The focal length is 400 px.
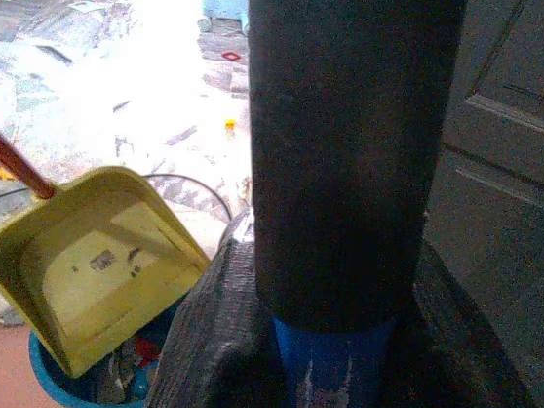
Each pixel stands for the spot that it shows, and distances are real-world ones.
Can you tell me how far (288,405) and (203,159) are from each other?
123.5 centimetres

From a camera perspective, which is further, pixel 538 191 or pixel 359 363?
pixel 538 191

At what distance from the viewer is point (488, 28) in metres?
0.483

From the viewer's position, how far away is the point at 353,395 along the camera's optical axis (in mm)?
65

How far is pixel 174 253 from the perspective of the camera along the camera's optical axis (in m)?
0.665

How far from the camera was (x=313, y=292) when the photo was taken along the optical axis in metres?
0.058

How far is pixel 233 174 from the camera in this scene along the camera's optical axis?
1.238m

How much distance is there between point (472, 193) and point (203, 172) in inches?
32.00

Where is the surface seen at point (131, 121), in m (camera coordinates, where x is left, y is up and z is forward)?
(0.485, 0.285, 1.360)

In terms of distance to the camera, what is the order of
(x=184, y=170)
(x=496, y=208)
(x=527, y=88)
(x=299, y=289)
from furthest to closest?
(x=184, y=170)
(x=496, y=208)
(x=527, y=88)
(x=299, y=289)

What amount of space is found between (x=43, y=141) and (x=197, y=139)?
0.469 meters

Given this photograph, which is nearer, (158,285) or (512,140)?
(512,140)

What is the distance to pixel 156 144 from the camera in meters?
1.291

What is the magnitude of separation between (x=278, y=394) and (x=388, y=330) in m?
0.020

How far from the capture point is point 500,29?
478 millimetres

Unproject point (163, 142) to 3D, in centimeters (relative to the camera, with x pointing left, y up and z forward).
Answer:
(35.7, 20.2, 130.0)

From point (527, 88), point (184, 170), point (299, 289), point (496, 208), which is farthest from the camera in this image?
point (184, 170)

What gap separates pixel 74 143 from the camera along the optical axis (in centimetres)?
124.2

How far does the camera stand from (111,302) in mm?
625

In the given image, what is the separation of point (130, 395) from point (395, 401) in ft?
2.622

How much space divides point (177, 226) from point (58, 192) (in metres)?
0.179

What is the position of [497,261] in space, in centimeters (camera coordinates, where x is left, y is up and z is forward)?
(-39.1, -9.9, 66.9)
